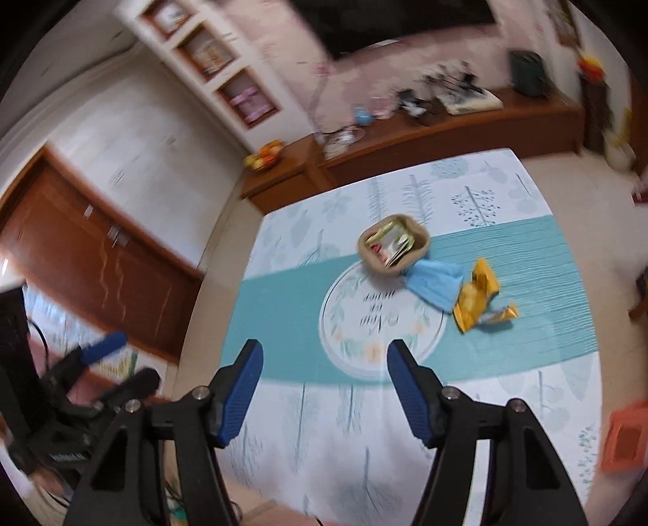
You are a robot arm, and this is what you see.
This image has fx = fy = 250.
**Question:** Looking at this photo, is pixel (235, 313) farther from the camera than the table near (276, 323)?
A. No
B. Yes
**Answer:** B.

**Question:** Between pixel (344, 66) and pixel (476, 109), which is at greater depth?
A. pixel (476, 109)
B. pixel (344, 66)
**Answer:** B.

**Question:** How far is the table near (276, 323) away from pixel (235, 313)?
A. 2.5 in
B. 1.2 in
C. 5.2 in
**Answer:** C.

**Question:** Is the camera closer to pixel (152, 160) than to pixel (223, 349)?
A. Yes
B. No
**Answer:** B.

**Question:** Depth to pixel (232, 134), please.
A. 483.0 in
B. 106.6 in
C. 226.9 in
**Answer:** B.

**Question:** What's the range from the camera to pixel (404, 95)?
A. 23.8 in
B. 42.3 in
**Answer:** B.

